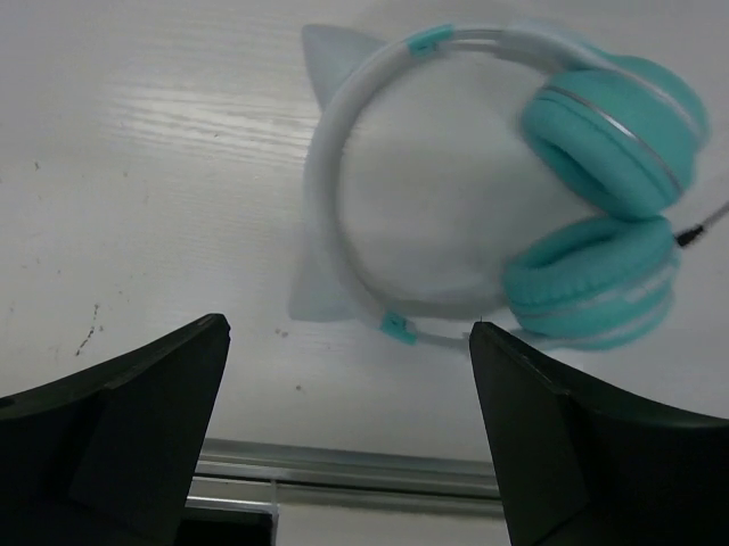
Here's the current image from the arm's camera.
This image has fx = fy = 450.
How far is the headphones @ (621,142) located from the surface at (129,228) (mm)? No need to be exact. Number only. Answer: 270
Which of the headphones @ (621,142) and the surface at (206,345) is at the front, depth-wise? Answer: surface at (206,345)
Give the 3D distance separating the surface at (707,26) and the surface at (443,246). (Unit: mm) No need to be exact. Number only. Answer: 194
